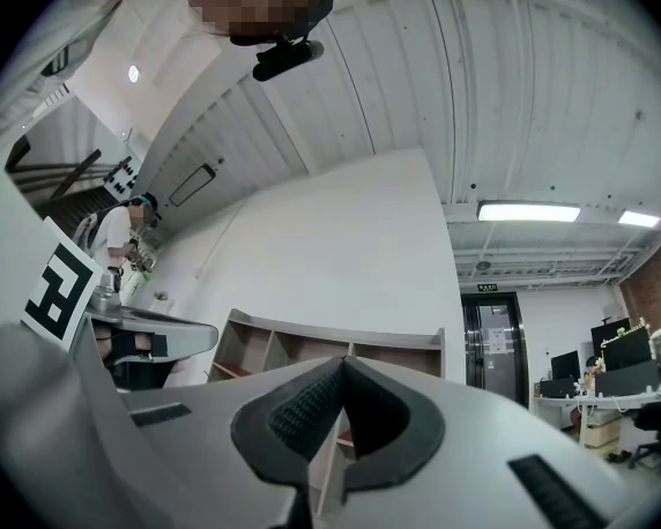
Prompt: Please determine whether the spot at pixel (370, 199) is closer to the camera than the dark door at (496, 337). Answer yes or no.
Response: yes

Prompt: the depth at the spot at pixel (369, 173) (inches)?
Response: Approximately 49.4 in.

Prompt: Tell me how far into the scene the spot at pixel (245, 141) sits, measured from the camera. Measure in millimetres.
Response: Maybe 1583 mm.

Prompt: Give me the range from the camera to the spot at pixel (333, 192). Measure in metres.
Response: It's about 1.276 m away.

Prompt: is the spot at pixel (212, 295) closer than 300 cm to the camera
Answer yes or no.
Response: yes

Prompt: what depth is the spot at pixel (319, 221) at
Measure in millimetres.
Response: Looks like 1125 mm.

